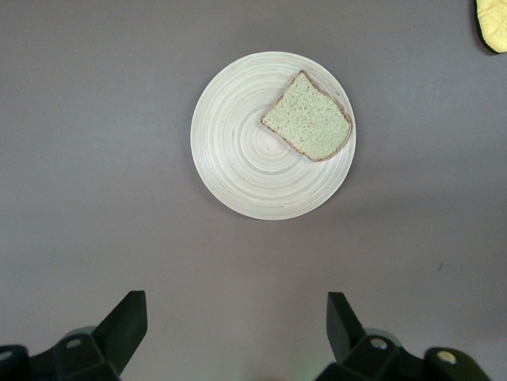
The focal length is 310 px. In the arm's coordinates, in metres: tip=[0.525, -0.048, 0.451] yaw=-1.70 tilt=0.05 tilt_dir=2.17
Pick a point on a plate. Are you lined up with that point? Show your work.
Plate: pixel (238, 167)
Going straight down, the gripper lands at: (260, 198)
Gap right in the picture: about -0.041 m
Gap up in the picture: about 0.060 m
Picture right, in the arm's axes = (cos(yaw), sin(yaw)) = (cos(-1.70), sin(-1.70)) = (-0.129, -0.992)
Picture up, in the arm's axes = (-sin(yaw), cos(yaw)) = (0.992, -0.129)
Move = gap right * picture right + gap up * picture up = -0.041 * (-0.129, -0.992) + 0.060 * (0.992, -0.129) = (0.065, 0.033) m
Goal = tip + move = (0.525, -0.048) + (0.065, 0.033) = (0.590, -0.015) m
Length of the move = sqrt(0.065^2 + 0.033^2) = 0.073 m
Lined up (within 0.02 m)? 0.073 >= 0.02, so no
